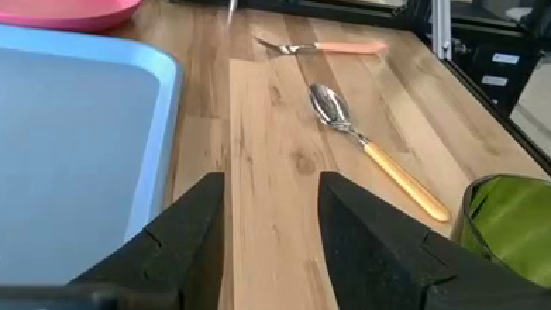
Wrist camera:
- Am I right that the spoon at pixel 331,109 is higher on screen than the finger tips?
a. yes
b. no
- a
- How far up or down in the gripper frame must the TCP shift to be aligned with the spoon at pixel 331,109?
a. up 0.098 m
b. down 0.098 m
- b
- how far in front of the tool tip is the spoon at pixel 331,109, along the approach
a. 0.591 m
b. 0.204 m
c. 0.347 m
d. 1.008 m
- c
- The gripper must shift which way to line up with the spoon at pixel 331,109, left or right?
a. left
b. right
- b
